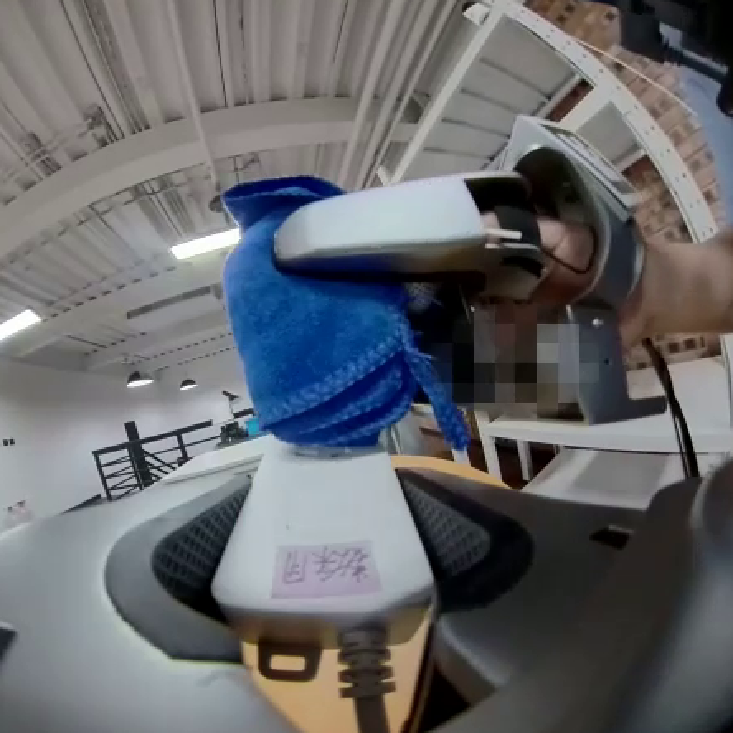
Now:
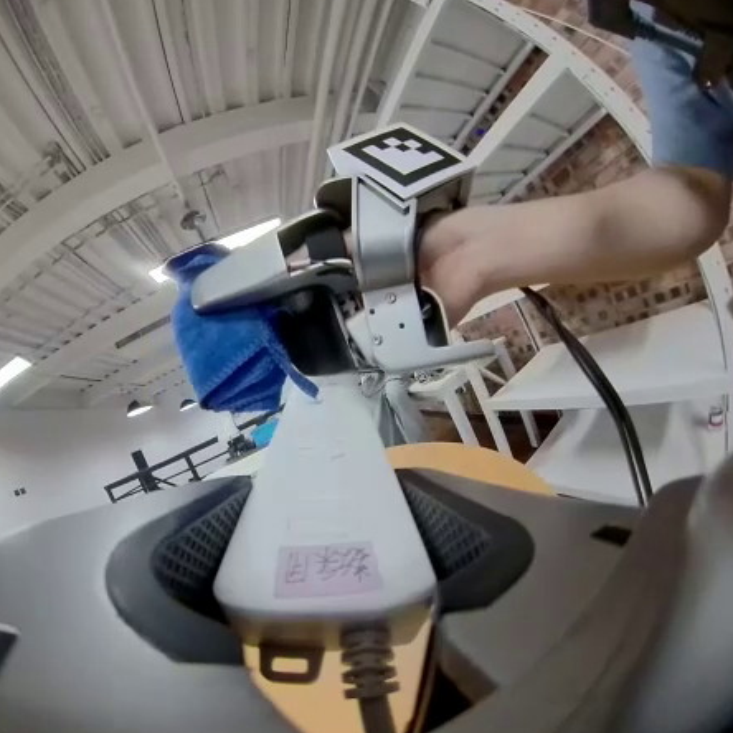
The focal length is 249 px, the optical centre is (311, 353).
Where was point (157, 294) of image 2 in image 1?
[176, 271]
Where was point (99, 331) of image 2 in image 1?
[113, 298]
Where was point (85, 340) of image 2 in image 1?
[97, 305]
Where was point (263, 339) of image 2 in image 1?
moved
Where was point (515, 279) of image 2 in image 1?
moved
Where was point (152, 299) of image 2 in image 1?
[170, 275]
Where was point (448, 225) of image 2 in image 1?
moved
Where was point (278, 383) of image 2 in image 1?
moved
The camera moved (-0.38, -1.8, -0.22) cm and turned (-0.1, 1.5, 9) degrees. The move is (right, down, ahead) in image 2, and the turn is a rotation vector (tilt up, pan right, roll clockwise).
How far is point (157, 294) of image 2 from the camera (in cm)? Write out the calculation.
In image 1: (176, 271)
Lens distortion: too large to triangulate
Depth ≈ 258.0 cm
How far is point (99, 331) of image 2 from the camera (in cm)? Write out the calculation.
In image 1: (113, 298)
Lens distortion: too large to triangulate
Depth ≈ 250.2 cm
